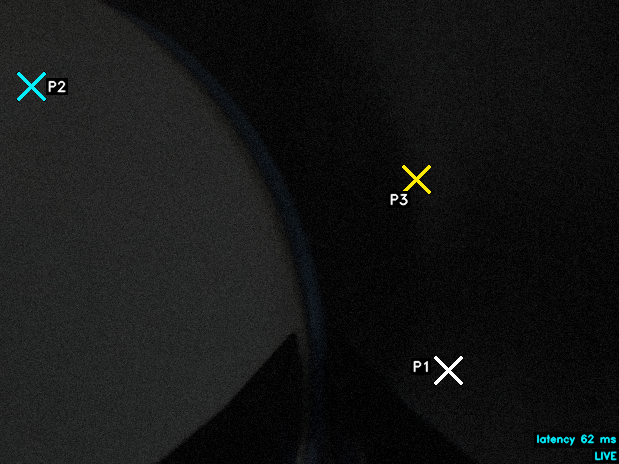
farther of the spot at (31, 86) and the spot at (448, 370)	the spot at (31, 86)
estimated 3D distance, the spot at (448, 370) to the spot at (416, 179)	5 centimetres
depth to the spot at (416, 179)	14 centimetres
